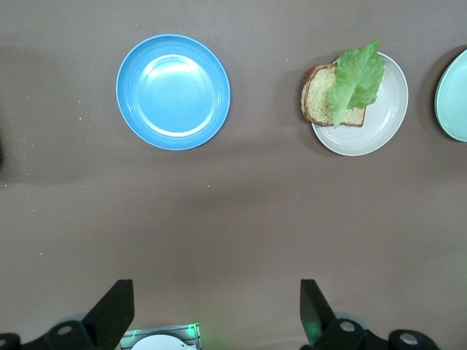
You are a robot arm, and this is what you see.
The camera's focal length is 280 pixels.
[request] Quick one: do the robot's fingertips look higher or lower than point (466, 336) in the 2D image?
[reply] higher
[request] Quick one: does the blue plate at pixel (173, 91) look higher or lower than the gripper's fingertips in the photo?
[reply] higher
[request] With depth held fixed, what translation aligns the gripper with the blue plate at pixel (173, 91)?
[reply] left: 4.1 inches and up: 7.4 inches
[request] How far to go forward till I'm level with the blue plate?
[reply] 14.4 inches
